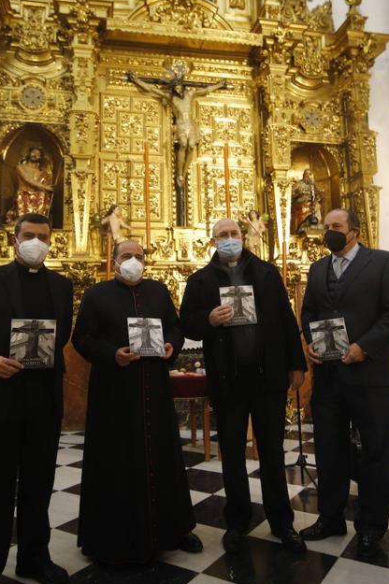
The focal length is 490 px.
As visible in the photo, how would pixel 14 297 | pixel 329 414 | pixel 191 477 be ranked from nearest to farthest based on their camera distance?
pixel 14 297 < pixel 329 414 < pixel 191 477

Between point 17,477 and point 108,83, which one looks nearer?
point 17,477

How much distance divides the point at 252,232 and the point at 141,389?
4.94 metres

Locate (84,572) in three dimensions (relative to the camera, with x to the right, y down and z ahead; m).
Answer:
(-0.51, 1.28, 2.27)

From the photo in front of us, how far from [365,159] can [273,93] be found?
5.72 feet

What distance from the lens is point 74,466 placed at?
4113 millimetres

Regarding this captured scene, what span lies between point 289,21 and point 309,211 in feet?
10.5

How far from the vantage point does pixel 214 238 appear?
2.83 meters

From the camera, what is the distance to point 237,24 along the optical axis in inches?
311

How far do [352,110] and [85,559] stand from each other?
7498 mm

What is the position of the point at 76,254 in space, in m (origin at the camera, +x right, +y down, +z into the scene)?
(-1.61, -0.51, 6.51)

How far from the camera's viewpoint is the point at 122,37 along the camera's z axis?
23.5ft

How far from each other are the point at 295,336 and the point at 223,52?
6404 mm

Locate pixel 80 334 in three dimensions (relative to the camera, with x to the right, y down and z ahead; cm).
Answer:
(-59, 22, 249)

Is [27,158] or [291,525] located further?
[27,158]

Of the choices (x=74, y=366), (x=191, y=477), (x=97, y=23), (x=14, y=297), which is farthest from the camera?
(x=97, y=23)

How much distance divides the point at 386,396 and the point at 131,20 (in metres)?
6.88

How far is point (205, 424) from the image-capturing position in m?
4.29

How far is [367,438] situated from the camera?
2.57m

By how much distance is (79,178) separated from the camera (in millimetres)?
6614

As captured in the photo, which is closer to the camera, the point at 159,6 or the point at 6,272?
the point at 6,272

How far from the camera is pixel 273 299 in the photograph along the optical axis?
8.91 feet

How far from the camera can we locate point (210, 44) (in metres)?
7.44
